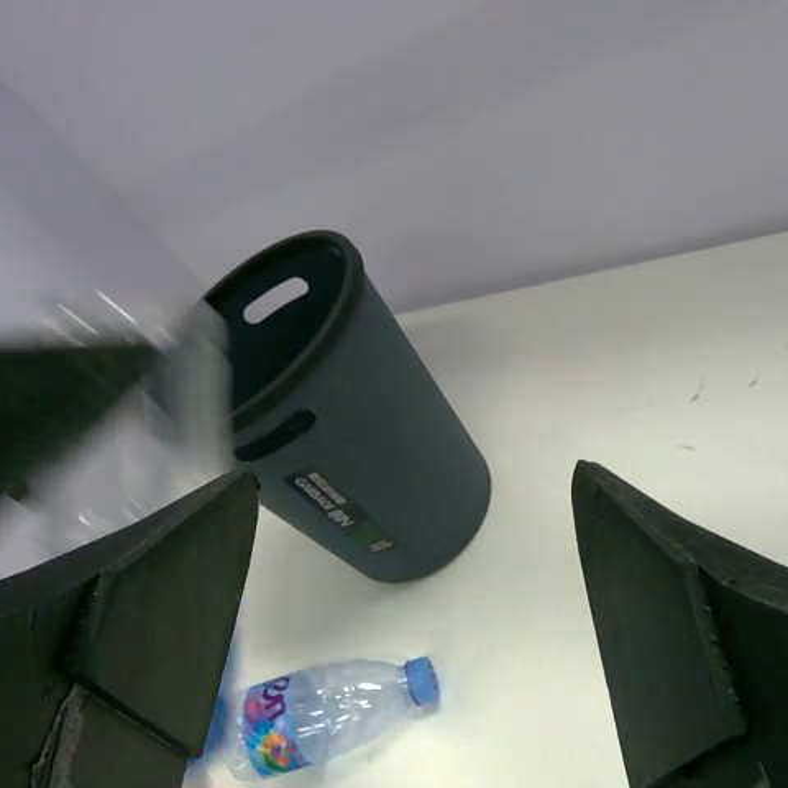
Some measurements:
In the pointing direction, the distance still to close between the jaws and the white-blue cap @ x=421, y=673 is 66 mm.
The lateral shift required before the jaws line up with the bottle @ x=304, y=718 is 89 mm left.
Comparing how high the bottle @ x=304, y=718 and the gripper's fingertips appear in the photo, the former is lower.
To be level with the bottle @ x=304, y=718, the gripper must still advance 40 mm.
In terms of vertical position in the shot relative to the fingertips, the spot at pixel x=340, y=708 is further down.
